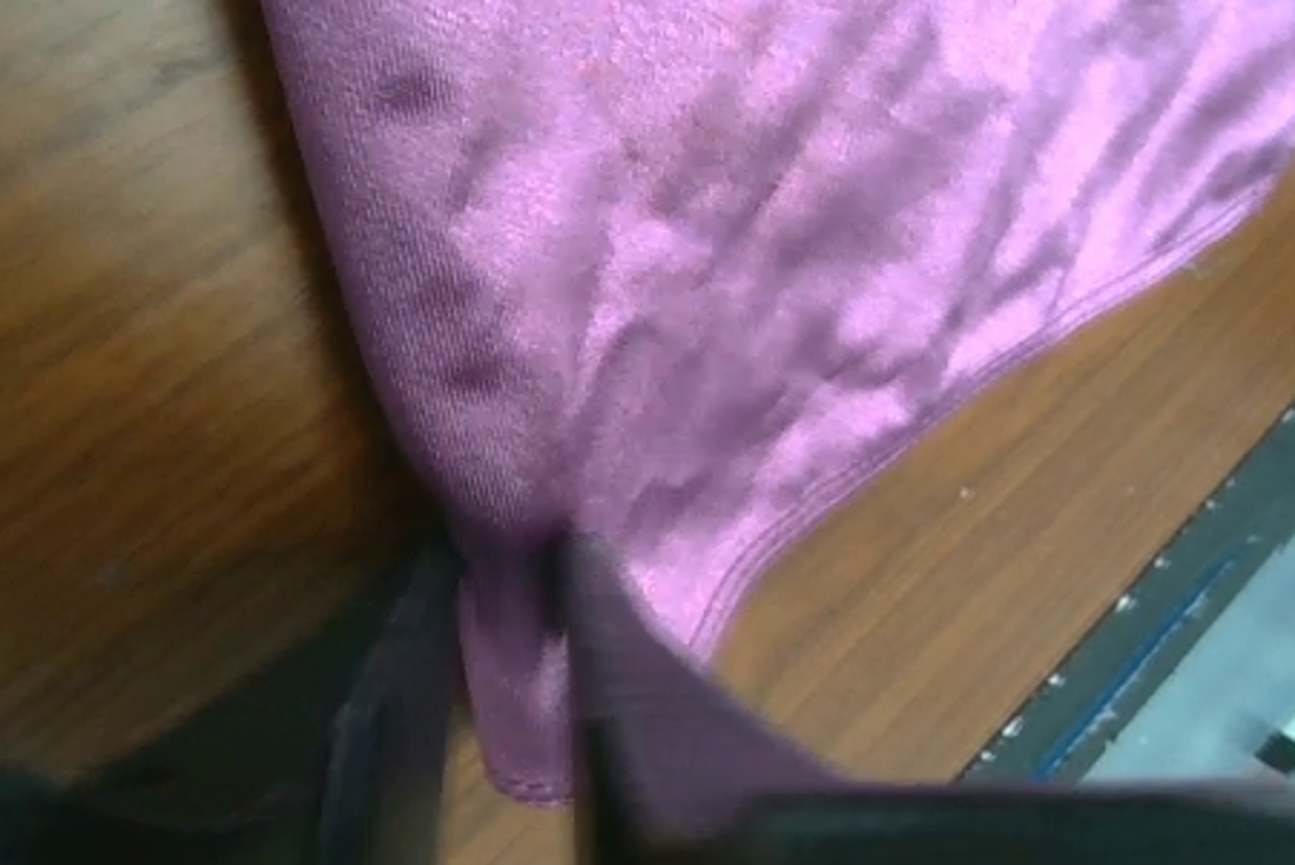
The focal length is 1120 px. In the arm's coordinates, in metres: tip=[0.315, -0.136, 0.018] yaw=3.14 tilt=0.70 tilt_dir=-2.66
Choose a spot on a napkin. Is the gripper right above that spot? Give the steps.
Napkin: pixel (782, 153)
Where the gripper would land: (483, 528)
Offset right in the image ≈ 0.051 m
Offset up in the image ≈ 0.043 m
Image right, in the arm's axes = (cos(yaw), sin(yaw)) = (cos(3.14), sin(3.14)) = (-1.000, 0.002)
Image up, in the arm's axes = (-sin(yaw), cos(yaw)) = (-0.002, -1.000)
Move = offset right × image right + offset up × image up = 0.051 × (-1.000, 0.002) + 0.043 × (-0.002, -1.000) = (-0.051, -0.043) m
Target = tip + move = (0.315, -0.136) + (-0.051, -0.043) = (0.264, -0.179) m
Distance to move = √((-0.051)² + (-0.043)²) = 0.067 m
Lined up (within 0.02 m)? 0.067 ≥ 0.02, so no
